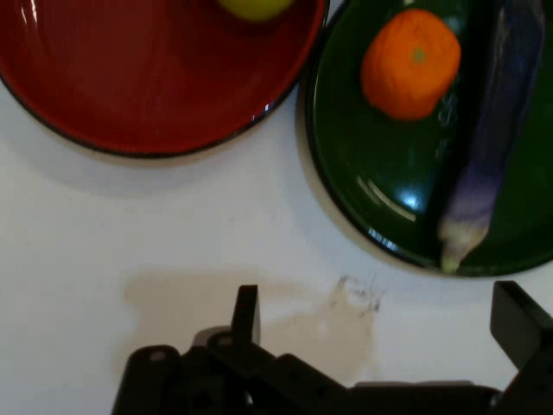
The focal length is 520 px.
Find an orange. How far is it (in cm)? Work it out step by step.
Position in the image: (411, 60)
Edges: (373, 40), (447, 89)
Apparent size = √((447 − 373)² + (89 − 40)²) = 89 px
True size ≈ 5.9 cm
Depth = focal length × true size ÷ apparent size = 520 × 5.9 ÷ 89 = 34.5 cm
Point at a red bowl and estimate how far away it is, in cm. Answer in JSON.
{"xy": [136, 78], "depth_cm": 39.1}
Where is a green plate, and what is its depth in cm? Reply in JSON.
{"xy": [386, 170], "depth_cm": 37.9}
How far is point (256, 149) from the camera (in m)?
0.386
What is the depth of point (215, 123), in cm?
38.1
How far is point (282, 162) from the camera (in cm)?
38.4
